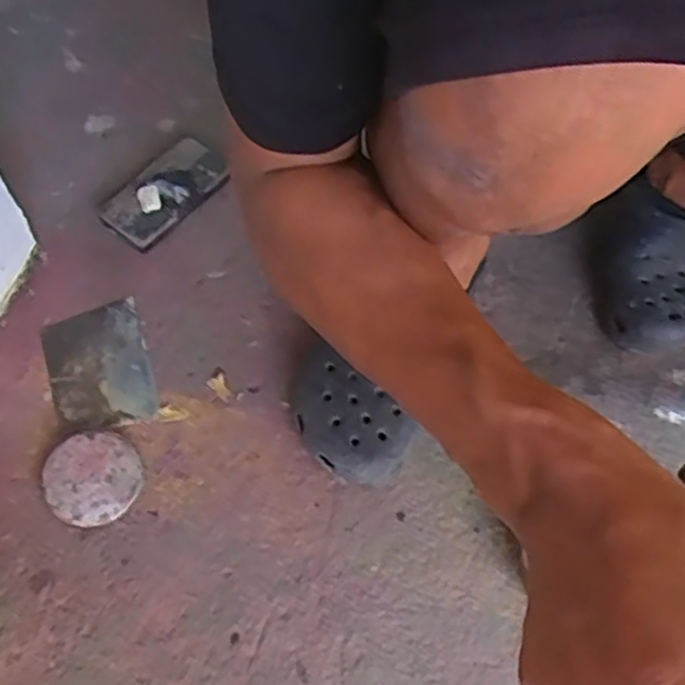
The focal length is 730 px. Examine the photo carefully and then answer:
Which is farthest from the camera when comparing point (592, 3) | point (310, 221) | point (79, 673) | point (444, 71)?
point (79, 673)

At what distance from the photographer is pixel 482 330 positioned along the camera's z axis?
0.32m

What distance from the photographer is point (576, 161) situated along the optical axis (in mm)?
237

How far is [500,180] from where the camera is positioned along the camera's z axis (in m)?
0.25

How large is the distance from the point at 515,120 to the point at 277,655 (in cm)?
44.8

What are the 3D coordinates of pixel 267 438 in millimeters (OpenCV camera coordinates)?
(-63, 81, 620)

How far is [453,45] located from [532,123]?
34 millimetres

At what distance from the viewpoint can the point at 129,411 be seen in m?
0.61

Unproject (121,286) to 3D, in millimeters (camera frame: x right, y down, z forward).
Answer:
(-204, -52, 671)

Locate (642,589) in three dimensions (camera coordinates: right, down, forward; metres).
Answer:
(0.096, 0.079, 0.240)

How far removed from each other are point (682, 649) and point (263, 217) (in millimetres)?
257

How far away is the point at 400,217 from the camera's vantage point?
363 mm

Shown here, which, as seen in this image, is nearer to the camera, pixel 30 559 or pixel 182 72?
pixel 30 559

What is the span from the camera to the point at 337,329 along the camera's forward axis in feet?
1.16

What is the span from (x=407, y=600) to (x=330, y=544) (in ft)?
0.24

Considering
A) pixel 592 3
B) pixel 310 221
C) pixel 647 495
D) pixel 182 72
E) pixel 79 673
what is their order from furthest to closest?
1. pixel 182 72
2. pixel 79 673
3. pixel 310 221
4. pixel 647 495
5. pixel 592 3

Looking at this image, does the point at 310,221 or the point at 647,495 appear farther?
the point at 310,221

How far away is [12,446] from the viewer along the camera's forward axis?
23.51 inches

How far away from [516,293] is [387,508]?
244 millimetres

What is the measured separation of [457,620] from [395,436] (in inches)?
5.82

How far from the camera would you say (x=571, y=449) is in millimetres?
281

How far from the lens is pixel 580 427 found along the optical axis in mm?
286

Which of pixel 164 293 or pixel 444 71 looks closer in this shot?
pixel 444 71
